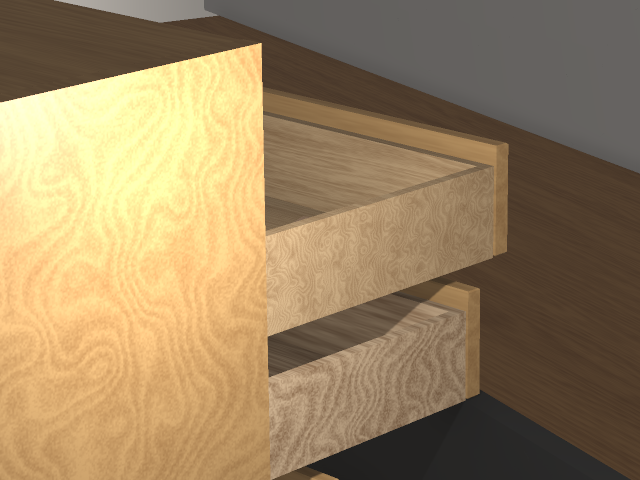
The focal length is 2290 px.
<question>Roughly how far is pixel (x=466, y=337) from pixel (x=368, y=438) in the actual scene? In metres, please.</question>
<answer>0.10 m</answer>
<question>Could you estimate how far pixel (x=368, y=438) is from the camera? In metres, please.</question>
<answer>1.48 m</answer>
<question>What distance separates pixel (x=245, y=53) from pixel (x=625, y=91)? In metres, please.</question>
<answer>3.83 m</answer>
